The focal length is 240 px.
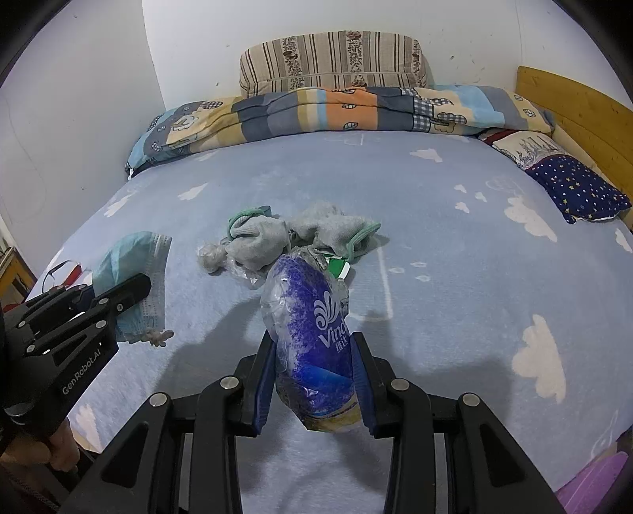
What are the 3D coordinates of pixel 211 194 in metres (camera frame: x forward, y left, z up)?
(0.478, 0.219, 0.171)

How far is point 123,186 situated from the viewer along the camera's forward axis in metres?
0.76

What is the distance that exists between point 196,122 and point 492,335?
103.6cm

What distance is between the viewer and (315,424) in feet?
0.32

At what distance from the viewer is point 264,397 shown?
3.03 inches

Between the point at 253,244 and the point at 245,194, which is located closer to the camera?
the point at 253,244

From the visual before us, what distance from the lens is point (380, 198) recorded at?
0.38 metres

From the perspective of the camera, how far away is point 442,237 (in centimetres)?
29.3

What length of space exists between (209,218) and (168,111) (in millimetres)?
1091

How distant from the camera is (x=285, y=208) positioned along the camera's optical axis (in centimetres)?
38.3

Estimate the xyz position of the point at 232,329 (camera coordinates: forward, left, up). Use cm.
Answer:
(23.6, 8.2, -5.9)

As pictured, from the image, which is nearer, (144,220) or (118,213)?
(144,220)

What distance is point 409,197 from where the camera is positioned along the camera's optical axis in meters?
0.37

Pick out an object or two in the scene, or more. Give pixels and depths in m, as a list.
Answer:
- mask (135, 252): 0.144 m

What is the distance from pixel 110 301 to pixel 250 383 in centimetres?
11.6

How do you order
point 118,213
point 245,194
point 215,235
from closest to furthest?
point 215,235, point 245,194, point 118,213

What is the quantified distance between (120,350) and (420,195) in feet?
1.67

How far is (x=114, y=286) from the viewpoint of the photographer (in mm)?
130
